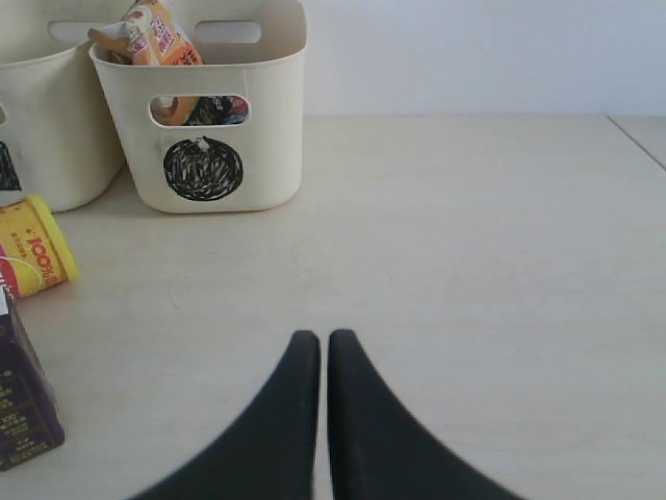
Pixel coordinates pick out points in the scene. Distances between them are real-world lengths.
The vector from point (343, 391) to point (461, 269) has a length of 35 cm.
Ranking point (630, 410) and point (592, 254) by depth, the farther comes out as point (592, 254).
The range from the camera to point (615, 40) is 61 cm.
Depth comparison of point (286, 411) and point (523, 101): the farther is point (523, 101).
The estimated depth of point (343, 391) from the camera is 9 cm.
A string stretched from point (592, 254) to point (630, 410) would measure 16 cm.
Along the camera's viewing axis, point (461, 269) is 42 cm out.
